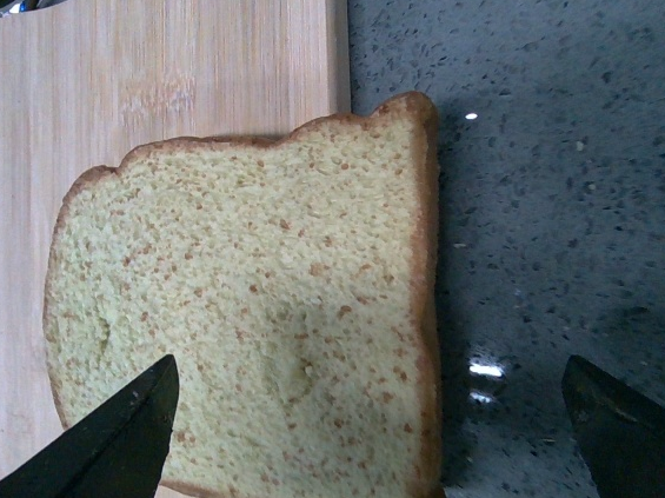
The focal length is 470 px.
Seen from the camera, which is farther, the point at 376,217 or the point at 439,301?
the point at 439,301

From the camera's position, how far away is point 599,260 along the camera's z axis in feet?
0.411

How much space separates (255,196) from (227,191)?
0.033 feet

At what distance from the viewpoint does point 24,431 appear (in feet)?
0.660

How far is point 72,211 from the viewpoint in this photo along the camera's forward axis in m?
0.164

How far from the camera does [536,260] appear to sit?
0.432ft

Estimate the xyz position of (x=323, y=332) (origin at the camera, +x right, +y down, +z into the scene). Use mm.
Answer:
(-2, 22, 122)

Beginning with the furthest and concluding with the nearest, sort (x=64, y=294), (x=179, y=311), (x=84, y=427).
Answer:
(x=64, y=294)
(x=179, y=311)
(x=84, y=427)

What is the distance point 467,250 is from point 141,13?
15.2 cm

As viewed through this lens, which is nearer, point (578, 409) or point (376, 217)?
point (578, 409)

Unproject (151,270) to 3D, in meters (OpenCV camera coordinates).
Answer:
(-0.057, 0.007, 0.147)

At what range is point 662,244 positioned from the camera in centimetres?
12.0

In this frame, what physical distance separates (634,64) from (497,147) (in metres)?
0.039

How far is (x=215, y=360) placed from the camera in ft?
0.442

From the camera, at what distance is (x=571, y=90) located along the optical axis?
0.429ft

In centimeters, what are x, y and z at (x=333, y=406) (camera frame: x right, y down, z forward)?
(0.0, 4.1, 11.9)

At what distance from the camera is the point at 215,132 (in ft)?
0.534

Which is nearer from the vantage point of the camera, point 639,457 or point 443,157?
point 639,457

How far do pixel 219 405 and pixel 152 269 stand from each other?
0.157 feet

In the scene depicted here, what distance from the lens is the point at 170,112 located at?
17.2 cm

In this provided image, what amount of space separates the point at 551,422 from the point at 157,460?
0.102m

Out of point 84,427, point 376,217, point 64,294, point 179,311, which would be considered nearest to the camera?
point 84,427

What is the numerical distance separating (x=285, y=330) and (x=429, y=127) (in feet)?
0.211
